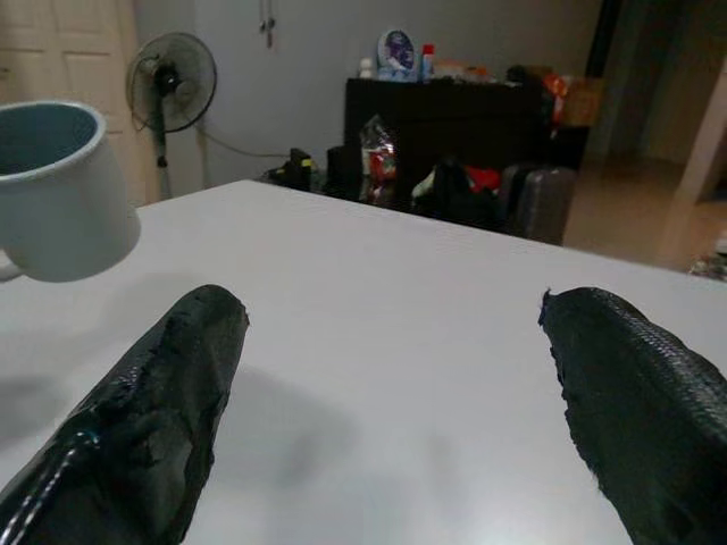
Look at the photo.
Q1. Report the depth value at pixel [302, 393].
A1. 12.5 inches

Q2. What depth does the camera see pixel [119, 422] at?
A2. 2.4 inches

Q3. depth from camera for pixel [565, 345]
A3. 3.6 inches

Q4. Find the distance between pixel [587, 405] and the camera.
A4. 3.3 inches

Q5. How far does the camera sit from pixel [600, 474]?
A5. 3.2 inches

